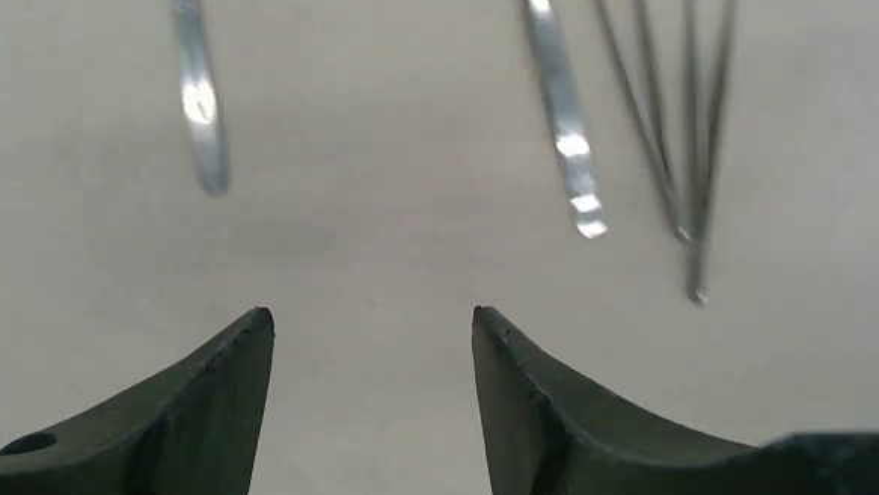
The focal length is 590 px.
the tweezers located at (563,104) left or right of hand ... right
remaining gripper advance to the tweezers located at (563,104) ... 10.1 centimetres
